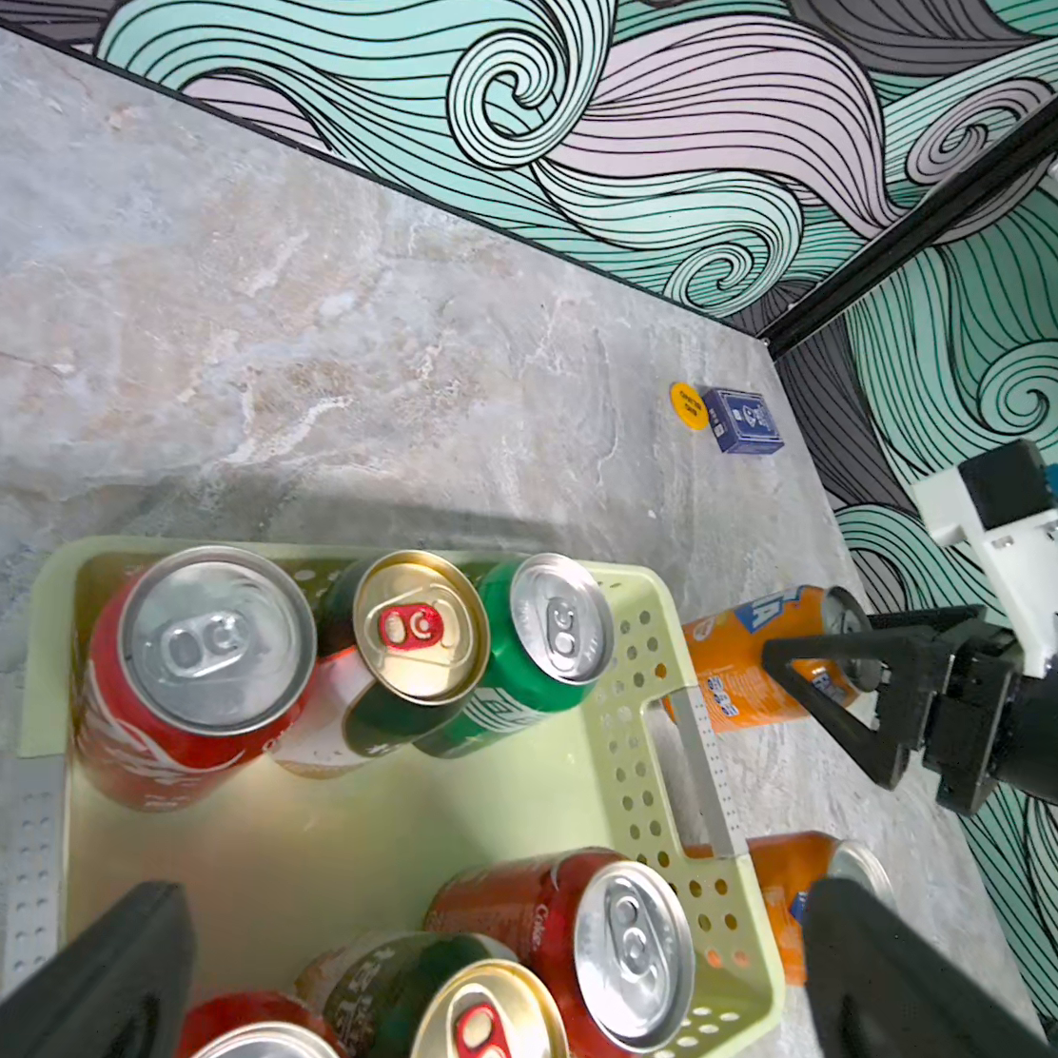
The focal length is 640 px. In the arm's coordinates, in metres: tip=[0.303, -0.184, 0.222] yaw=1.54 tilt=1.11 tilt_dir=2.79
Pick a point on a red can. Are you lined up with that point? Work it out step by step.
Red can: pixel (195, 678)
Where the gripper would land if lowered vertically: (202, 946)
Error right in the picture ≈ -0.038 m
Error up in the picture ≈ 0.058 m
Picture right, in the arm's axes = (cos(yaw), sin(yaw)) = (cos(1.54), sin(1.54)) = (0.031, 1.000)
Picture up, in the arm's axes = (-sin(yaw), cos(yaw)) = (-1.000, 0.031)
Move = error right · picture right + error up · picture up = -0.038 · (0.031, 1.000) + 0.058 · (-1.000, 0.031) = (-0.059, -0.036) m
Target = tip + move = (0.303, -0.184) + (-0.059, -0.036) = (0.244, -0.220) m
Distance to move = √((-0.059)² + (-0.036)²) = 0.069 m
Lined up (within 0.02 m)? 0.069 ≥ 0.02, so no
